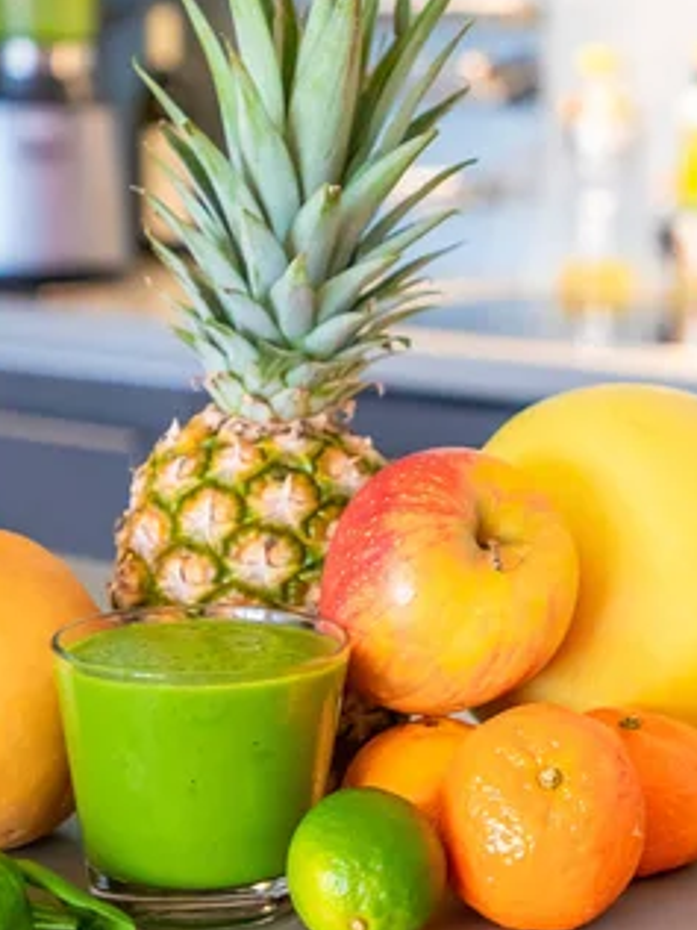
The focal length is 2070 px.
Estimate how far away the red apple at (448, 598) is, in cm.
84.7
